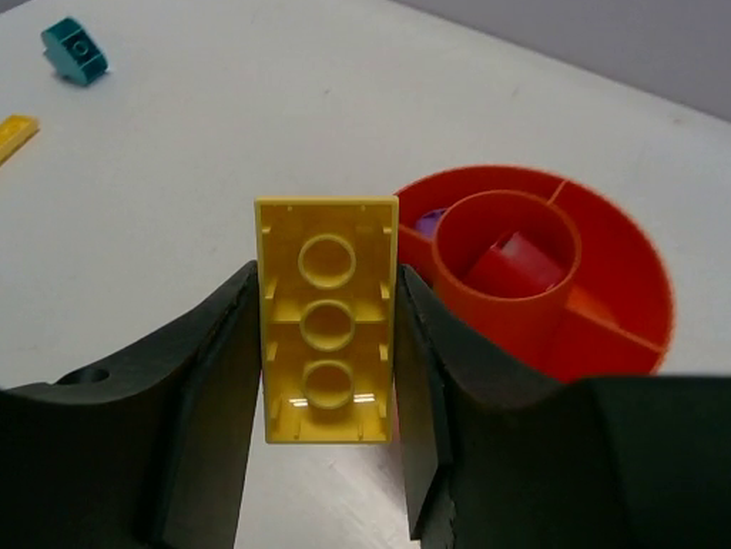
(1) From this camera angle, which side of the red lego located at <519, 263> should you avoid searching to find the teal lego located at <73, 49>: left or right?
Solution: right
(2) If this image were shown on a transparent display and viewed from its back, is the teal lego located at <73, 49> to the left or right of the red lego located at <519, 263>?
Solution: right
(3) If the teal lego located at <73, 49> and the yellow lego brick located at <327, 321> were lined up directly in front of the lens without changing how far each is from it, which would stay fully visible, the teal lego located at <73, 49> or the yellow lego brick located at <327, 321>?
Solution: the yellow lego brick
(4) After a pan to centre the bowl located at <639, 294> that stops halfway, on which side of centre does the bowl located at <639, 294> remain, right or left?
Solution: right
